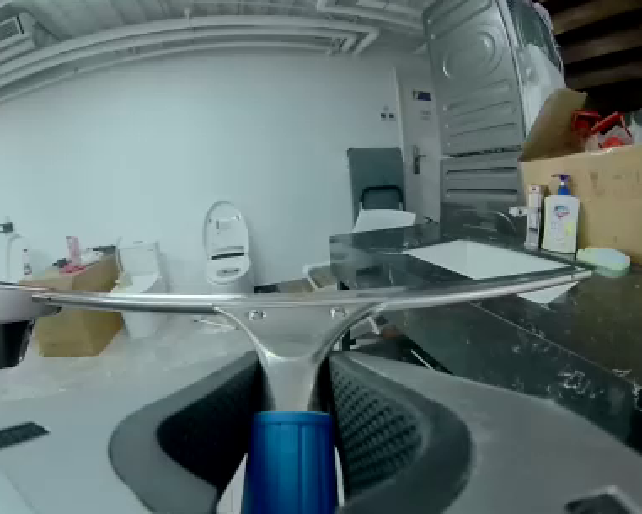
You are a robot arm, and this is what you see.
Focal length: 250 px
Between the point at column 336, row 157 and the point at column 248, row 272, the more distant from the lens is the point at column 336, row 157.
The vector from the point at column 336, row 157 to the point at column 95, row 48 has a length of 2.68 metres.
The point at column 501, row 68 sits 0.81 metres from the camera.
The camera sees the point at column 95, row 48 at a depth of 1.32 metres.
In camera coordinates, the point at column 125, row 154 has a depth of 1.92 metres.
